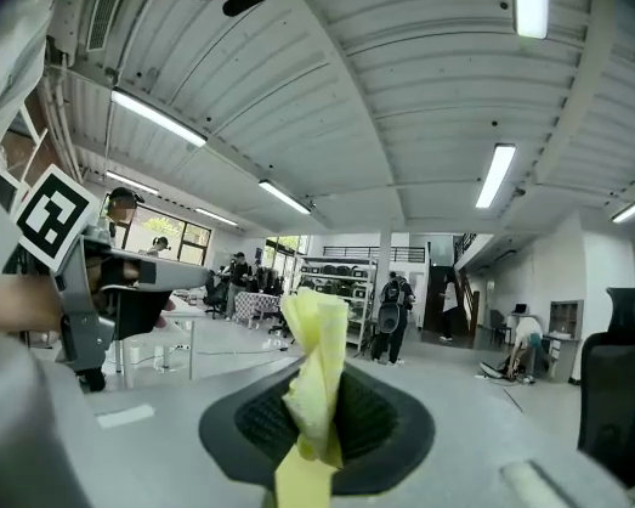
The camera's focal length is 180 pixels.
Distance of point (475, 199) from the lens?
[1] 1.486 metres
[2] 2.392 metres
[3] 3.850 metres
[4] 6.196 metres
[2]
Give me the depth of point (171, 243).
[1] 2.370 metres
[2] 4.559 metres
[2]
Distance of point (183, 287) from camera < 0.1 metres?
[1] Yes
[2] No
[2]
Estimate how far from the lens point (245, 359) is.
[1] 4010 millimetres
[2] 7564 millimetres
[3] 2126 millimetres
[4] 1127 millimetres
[3]
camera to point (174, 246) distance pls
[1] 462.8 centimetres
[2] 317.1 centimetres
[1]
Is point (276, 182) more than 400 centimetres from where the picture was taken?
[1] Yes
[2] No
[2]
